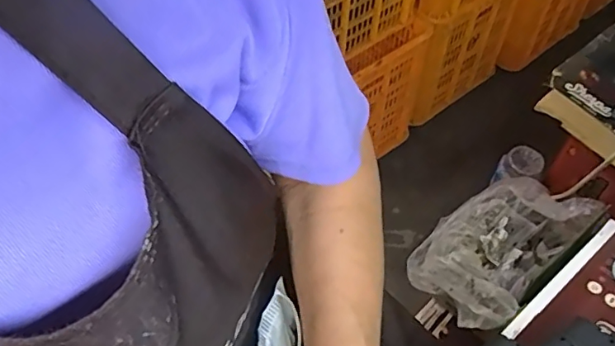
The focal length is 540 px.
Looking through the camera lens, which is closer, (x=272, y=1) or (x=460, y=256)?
(x=272, y=1)

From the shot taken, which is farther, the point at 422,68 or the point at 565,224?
the point at 422,68

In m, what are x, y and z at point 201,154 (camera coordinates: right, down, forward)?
(-0.041, -0.007, 0.216)

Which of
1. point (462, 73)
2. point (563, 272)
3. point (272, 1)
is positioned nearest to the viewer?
point (272, 1)

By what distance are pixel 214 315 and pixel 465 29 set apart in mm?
1417

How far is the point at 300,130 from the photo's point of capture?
285mm

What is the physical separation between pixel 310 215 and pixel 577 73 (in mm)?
1071

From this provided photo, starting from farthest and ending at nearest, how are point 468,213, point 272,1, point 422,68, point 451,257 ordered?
point 422,68
point 468,213
point 451,257
point 272,1

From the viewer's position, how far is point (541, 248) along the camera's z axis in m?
1.241

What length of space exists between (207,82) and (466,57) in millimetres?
1533

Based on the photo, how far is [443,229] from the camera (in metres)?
1.200

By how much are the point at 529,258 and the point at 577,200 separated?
0.164 metres

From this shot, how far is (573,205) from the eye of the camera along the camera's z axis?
1148 millimetres

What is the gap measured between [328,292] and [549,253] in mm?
1072

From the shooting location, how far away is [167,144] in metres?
0.203

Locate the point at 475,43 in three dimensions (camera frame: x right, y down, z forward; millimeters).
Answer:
(497, -383, 1589)

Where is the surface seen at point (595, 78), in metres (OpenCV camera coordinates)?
(0.635, -0.210, 1.170)

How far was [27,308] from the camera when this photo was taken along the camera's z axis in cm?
19.1

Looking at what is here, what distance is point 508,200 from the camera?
119.3 cm

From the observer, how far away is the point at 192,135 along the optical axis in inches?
8.25

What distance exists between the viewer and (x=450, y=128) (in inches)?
77.48

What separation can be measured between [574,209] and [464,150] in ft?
2.593

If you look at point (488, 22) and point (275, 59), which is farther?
point (488, 22)
